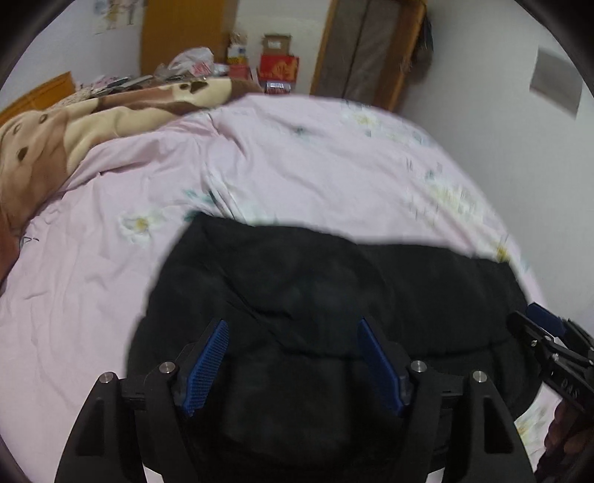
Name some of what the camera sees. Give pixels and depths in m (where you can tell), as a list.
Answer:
- pink bed sheet (297, 156): 0.497 m
- white wall (501, 130)
- large black garment (334, 297): 0.186 m

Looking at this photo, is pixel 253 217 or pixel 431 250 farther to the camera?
pixel 253 217

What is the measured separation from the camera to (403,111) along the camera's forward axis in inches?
75.97

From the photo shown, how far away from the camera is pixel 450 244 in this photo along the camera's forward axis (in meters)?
0.401

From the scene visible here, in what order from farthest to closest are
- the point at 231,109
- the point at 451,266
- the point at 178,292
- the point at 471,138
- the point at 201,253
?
1. the point at 471,138
2. the point at 231,109
3. the point at 451,266
4. the point at 201,253
5. the point at 178,292

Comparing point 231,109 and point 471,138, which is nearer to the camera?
point 231,109

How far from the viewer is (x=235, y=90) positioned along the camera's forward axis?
732 millimetres

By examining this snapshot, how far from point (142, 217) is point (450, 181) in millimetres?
761

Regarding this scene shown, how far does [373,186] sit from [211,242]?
1.308ft

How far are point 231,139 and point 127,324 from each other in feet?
1.593

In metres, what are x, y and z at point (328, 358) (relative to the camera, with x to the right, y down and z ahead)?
(0.025, 0.073, 0.157)

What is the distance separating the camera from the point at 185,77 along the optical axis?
112.6 cm

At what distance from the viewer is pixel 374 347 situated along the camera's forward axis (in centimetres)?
8.5

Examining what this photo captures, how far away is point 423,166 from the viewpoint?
582 mm

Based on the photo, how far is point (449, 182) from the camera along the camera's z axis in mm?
526

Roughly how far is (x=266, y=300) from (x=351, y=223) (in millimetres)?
269

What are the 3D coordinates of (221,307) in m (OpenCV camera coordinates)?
(-0.057, 0.037, 0.167)

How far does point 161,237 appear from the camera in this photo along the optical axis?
11.71 inches
